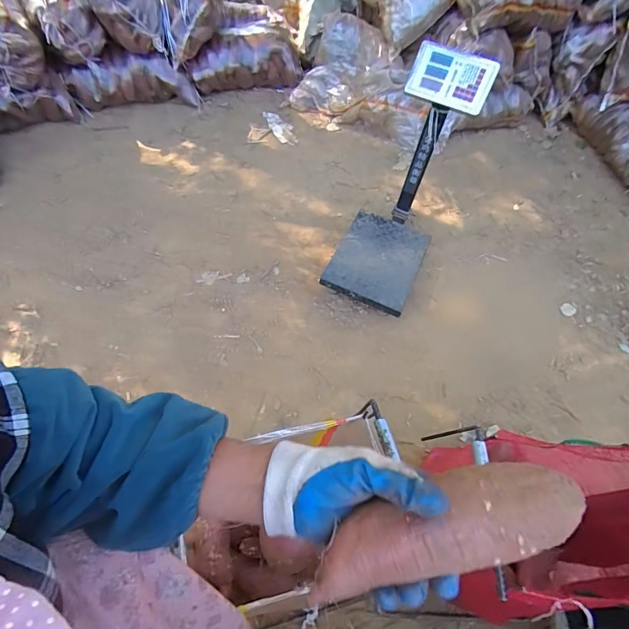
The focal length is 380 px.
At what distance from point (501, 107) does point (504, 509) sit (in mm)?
2443

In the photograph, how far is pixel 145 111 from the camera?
2.169 metres

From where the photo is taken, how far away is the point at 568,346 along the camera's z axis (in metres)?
1.506

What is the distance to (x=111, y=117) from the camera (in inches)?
84.84

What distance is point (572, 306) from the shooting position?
5.299ft

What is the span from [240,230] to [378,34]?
1483 mm

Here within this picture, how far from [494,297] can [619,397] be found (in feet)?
1.859

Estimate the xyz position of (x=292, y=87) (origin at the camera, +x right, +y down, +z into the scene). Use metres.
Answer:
(-0.133, -1.359, 2.287)

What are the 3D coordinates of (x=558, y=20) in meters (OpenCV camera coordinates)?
(1.279, -1.542, 2.002)

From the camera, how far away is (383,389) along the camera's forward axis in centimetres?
132.7

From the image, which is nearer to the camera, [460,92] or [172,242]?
[460,92]

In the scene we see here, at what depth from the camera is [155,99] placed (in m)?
2.245

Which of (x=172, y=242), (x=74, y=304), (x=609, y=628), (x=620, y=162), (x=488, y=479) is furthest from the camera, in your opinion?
(x=620, y=162)

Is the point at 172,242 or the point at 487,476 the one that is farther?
the point at 172,242

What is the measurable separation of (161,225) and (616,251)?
2157mm

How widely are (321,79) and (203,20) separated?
75.9 cm

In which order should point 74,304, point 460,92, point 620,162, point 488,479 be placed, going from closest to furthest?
1. point 488,479
2. point 460,92
3. point 74,304
4. point 620,162

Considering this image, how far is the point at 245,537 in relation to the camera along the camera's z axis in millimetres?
660

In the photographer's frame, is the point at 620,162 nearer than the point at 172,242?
No

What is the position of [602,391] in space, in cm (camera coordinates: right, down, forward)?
(105.7, 28.4, 139.9)

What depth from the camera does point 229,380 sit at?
134.1 centimetres

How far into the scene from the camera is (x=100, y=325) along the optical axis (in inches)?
55.45

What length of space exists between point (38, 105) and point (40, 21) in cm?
39.4
